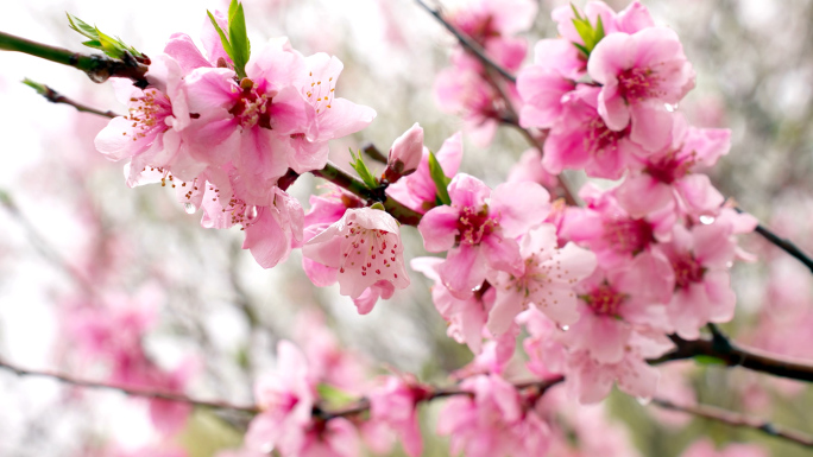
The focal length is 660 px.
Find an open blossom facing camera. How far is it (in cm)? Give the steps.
Pixel: (361, 254)
Opposite edges: (331, 226), (404, 287)
Size in pixels = sqrt((404 - 331)^2 + (287 - 226)^2) = 95 px
Actual size ≈ 2.7 cm
Distance from the camera = focal length * actual size / size in pixels = 660 * 2.7 / 95 = 18.8 cm
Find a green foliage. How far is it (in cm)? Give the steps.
Pixel: (101, 39)
Opposite edges: (65, 13), (140, 57)
Size in pixels = sqrt((140 - 65)^2 + (57 - 13)^2) = 87 px
Actual size ≈ 2.1 cm
Distance from the camera = focal length * actual size / size in pixels = 660 * 2.1 / 87 = 15.9 cm
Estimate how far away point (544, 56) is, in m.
0.238
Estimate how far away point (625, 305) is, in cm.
23.9
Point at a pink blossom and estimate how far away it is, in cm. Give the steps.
Pixel: (481, 229)
Opposite edges: (440, 266), (537, 184)
Size in pixels = sqrt((537 - 440)^2 + (266 - 184)^2) = 127 px
Actual size ≈ 3.8 cm
Distance from the camera = focal length * actual size / size in pixels = 660 * 3.8 / 127 = 19.7 cm
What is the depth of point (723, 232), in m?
0.240
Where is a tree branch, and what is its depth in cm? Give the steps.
Pixel: (67, 101)
Opposite edges: (24, 82), (117, 116)
Size in pixels = sqrt((117 - 24)^2 + (116 - 82)^2) = 99 px
Actual size ≈ 2.8 cm
Distance from the camera = focal length * actual size / size in pixels = 660 * 2.8 / 99 = 18.7 cm
